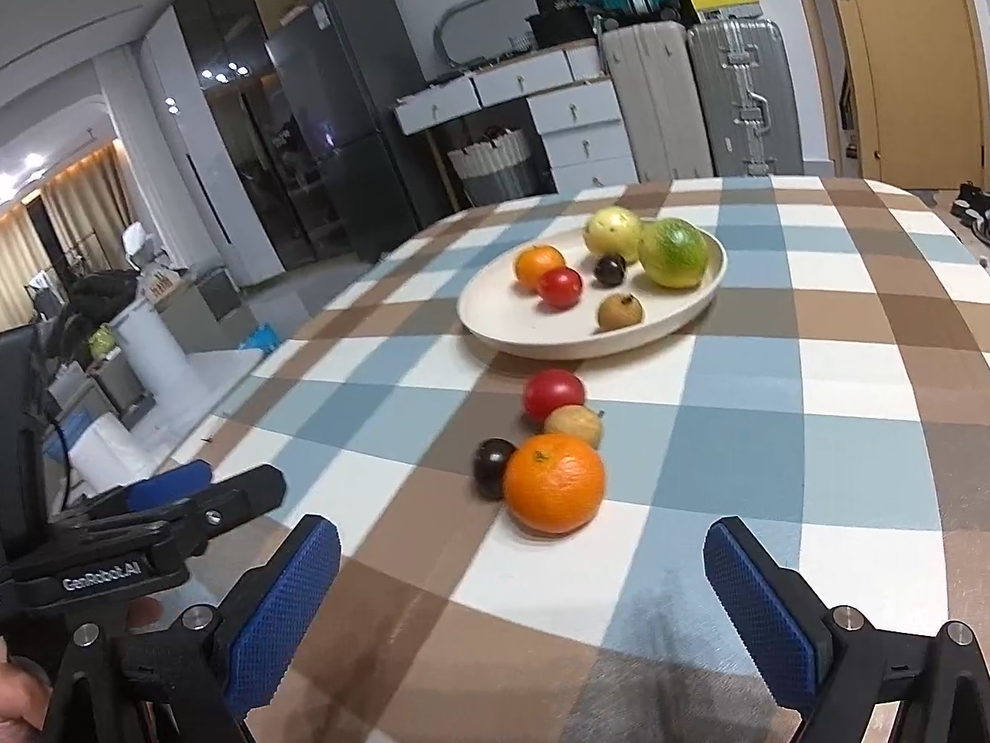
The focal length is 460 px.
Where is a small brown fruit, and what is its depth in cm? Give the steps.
Location: (618, 311)
Endpoints: (597, 315), (642, 307)
Apparent size = √((642 - 597)² + (315 - 307)²) = 46 px
Real size ≈ 2.8 cm
Depth = focal length × real size / apparent size = 460 × 2.8 / 46 = 28.0 cm
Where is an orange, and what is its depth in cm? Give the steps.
Location: (556, 473)
Endpoints: (503, 483), (605, 483)
Apparent size = 605 - 503 = 102 px
Real size ≈ 4.1 cm
Depth = focal length × real size / apparent size = 460 × 4.1 / 102 = 18.5 cm
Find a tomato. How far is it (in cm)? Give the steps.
Location: (551, 389)
Endpoints: (523, 406), (579, 379)
Apparent size = √((579 - 523)² + (406 - 379)²) = 62 px
Real size ≈ 3.2 cm
Depth = focal length × real size / apparent size = 460 × 3.2 / 62 = 23.7 cm
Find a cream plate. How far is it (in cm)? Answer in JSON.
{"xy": [509, 318], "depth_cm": 34.6}
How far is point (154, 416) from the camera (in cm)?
77.1
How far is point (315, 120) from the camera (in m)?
1.88
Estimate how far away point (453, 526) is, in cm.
21.0
